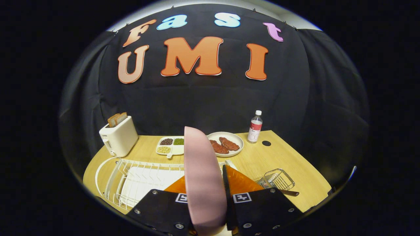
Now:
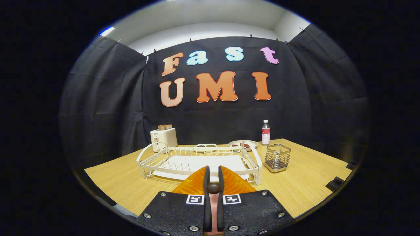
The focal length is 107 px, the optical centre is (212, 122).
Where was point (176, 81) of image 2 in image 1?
[136, 50]
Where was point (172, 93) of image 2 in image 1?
[131, 66]
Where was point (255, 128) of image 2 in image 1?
[240, 115]
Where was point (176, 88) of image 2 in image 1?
[136, 60]
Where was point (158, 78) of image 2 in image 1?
[119, 51]
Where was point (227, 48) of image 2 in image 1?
[218, 13]
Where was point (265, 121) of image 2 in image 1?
[258, 113]
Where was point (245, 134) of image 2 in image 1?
[226, 121]
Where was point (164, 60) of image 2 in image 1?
[131, 30]
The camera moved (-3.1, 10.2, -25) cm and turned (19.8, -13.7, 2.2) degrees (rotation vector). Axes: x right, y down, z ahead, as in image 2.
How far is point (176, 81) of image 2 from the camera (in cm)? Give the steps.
In image 1: (136, 50)
Lens distortion: too large to triangulate
Estimated depth ≈ 92.8 cm
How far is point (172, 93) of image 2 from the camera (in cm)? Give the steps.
In image 1: (131, 66)
Lens distortion: too large to triangulate
Estimated depth ≈ 93.7 cm
